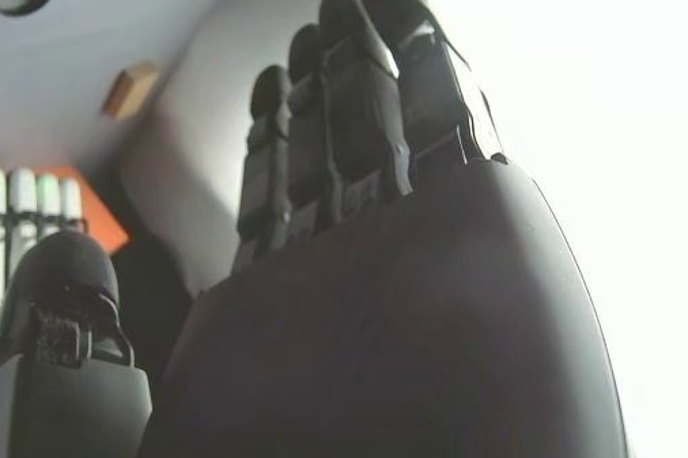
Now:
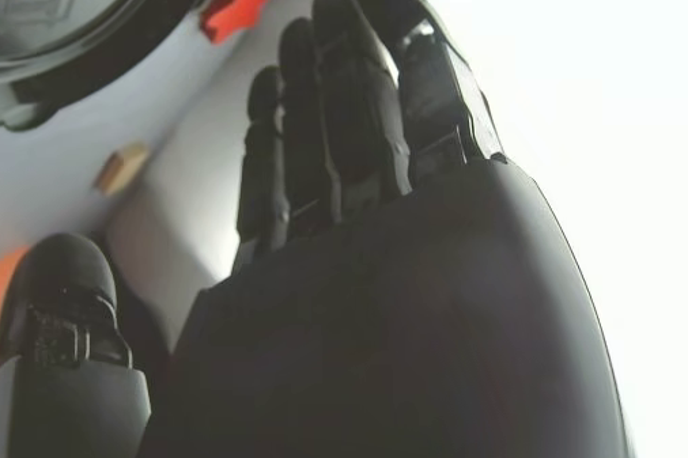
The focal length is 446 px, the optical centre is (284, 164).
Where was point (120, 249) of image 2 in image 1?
[134, 183]
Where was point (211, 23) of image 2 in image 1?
out of view
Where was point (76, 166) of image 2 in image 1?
[82, 82]
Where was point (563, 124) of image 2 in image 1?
[620, 33]
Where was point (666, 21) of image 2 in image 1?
out of view
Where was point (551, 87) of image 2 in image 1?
out of view
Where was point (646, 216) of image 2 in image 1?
out of view
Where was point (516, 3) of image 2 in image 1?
out of view
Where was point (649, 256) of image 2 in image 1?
out of view
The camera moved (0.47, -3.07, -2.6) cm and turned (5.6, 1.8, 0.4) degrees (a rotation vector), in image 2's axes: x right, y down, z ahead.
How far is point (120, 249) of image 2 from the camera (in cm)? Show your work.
Match in image 1: (134, 183)
Lens distortion: small
With the camera's turn undone = (134, 183) rotated by (-5.6, -1.8, -0.4) degrees = (117, 229)
Disparity in y = 229 − 249 = -20 px
Pixels from centre = 229 − 164 = 65 px
Depth = (focal length × move down − pixels from centre × move ahead) ÷ disparity = (446 × (-3.07) − 65 × (-2.6)) ÷ (-20) = (-1369.22 − (-169)) ÷ (-20) = -1200.22 ÷ (-20) = 60.0 cm
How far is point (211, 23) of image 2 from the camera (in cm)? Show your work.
Match in image 1: out of view, so can't triangulate
Depth ≈ 30.0 cm
